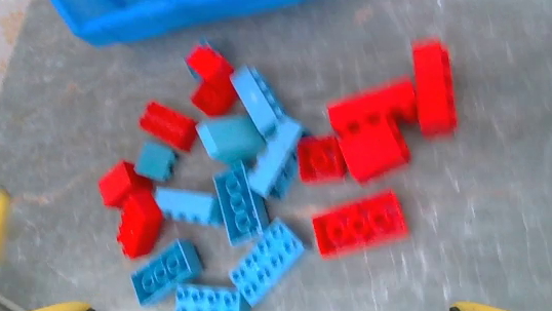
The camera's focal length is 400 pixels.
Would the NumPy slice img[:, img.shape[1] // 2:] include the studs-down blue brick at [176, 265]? no
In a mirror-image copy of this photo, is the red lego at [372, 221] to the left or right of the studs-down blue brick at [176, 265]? left
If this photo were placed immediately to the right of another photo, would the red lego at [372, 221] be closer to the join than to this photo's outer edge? no
